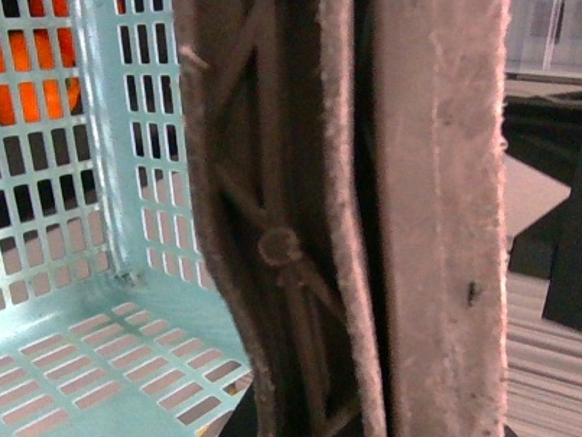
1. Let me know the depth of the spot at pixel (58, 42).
About 0.329 metres.
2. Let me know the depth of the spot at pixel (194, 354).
About 0.333 metres.
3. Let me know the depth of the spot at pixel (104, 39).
About 0.334 metres.
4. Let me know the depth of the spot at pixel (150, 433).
About 0.273 metres.
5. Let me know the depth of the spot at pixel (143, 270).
About 0.379 metres.
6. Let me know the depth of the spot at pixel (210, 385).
About 0.303 metres.
